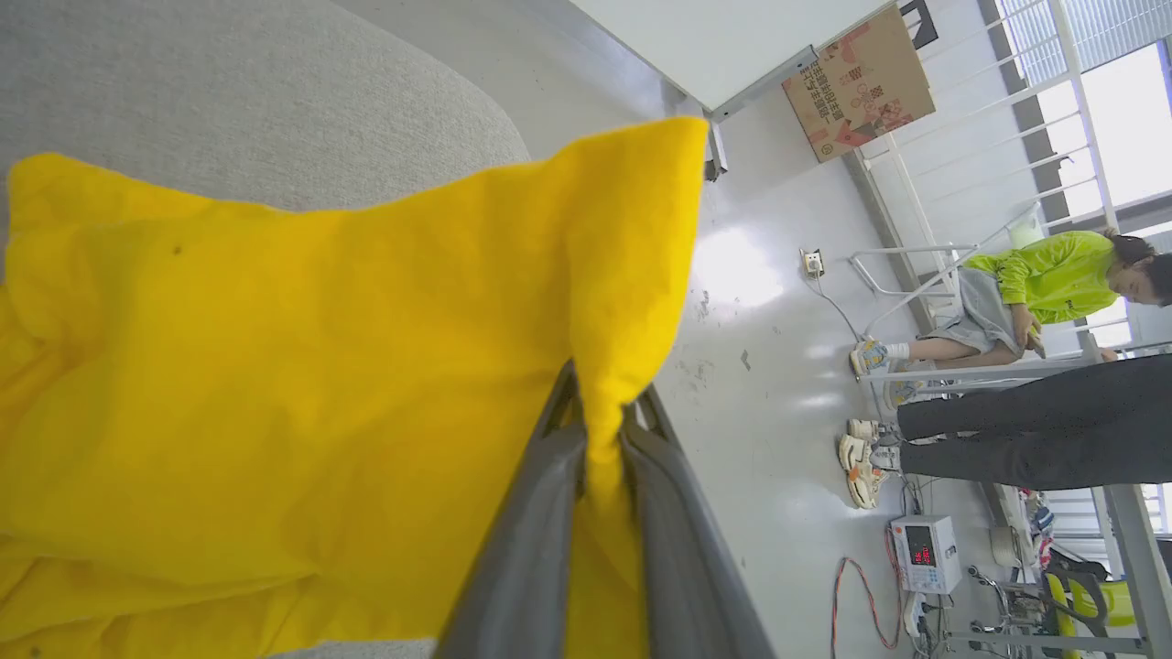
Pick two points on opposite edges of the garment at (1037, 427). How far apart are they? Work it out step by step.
Physical span: about 31.6 cm
Opposite edges: (1034, 381), (1041, 488)
Span in pixels = sqrt((1041 - 1034)^2 + (488 - 381)^2) = 107 px
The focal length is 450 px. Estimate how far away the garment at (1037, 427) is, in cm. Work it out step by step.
Depth = focal length * physical span / span in pixels = 450 * 31.6 / 107 = 132.9 cm
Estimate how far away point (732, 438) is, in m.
1.117
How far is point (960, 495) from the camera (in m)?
2.430
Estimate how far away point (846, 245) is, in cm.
214.5
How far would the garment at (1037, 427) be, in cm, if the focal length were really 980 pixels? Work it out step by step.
Depth = focal length * physical span / span in pixels = 980 * 31.6 / 107 = 289.4 cm
